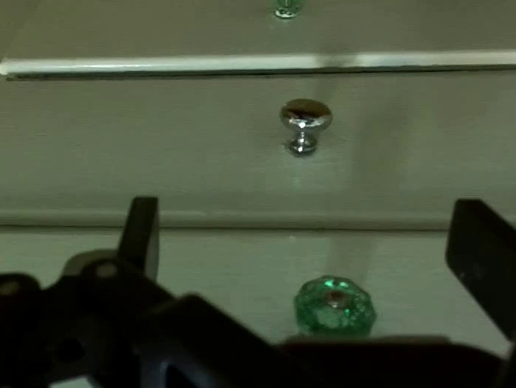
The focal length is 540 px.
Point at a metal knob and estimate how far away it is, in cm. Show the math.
Pixel: (304, 114)
Opposite edges: (306, 99), (306, 155)
Size in pixels = 155 − 99 = 56 px
Actual size ≈ 3.4 cm
Depth = focal length × actual size ÷ size in pixels = 540 × 3.4 ÷ 56 = 32.8 cm
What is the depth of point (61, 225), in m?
0.30
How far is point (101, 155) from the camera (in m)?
0.34
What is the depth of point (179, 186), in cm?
31.2
